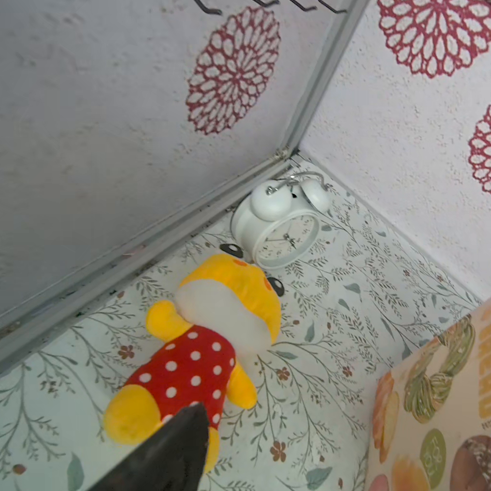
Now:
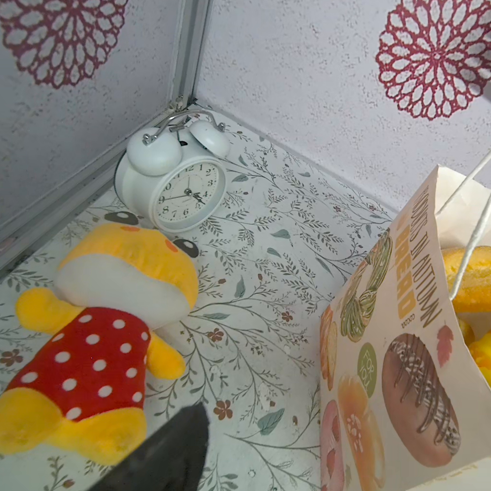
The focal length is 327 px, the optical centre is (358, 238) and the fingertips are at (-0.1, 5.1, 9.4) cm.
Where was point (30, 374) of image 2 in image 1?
[146, 375]
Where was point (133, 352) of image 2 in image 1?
[221, 375]
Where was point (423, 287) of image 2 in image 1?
out of view
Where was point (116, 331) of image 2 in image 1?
[213, 352]
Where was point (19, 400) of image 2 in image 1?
[136, 397]
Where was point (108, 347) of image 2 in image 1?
[204, 366]
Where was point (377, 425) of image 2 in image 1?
out of view
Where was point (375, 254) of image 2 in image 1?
[452, 337]
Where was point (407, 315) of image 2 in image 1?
[489, 416]
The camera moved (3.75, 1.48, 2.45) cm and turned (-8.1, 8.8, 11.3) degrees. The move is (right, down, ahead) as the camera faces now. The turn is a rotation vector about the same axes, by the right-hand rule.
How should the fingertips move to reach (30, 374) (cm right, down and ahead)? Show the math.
In image 1: (146, 375)
Lens distortion: small
Corrected for the turn = (146, 375) rotated by (8.1, -8.8, -11.3) degrees = (112, 380)
Parallax in x = 112 - 30 = 82 px
Pixels from centre = 112 - 358 = -246 px
Depth = (focal length * move right - pixels from centre * move ahead) / parallax = (327 * 3.75 - (-246) * 2.45) / 82 = (1226.25 - (-602.7)) / 82 = 1828.95 / 82 = 22.3 cm
Right of the camera: about -22.4 cm
Down from the camera: about 8.8 cm
Offset = (right, down, depth) - fingertips = (-22.4, 8.8, 22.3) - (-0.1, 5.1, 9.4) = (-22.3, 3.7, 12.9) cm
Would the fingertips close on that exact spot? no
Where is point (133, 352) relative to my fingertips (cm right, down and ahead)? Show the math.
In image 1: (221, 375)
Lens distortion: small
Corrected for the turn = (221, 375) rotated by (8.1, -8.8, -11.3) degrees = (194, 360)
Parallax in x = 194 - 133 = 61 px
Pixels from centre = 194 - 358 = -164 px
Depth = (focal length * move right - pixels from centre * move ahead) / parallax = (327 * 3.75 - (-164) * 2.45) / 61 = (1226.25 - (-401.8)) / 61 = 1628.05 / 61 = 26.7 cm
Right of the camera: about -18.3 cm
Down from the camera: about 8.7 cm
Offset = (right, down, depth) - fingertips = (-18.3, 8.7, 26.7) - (-0.1, 5.1, 9.4) = (-18.2, 3.6, 17.3) cm
Would the fingertips close on that exact spot? no
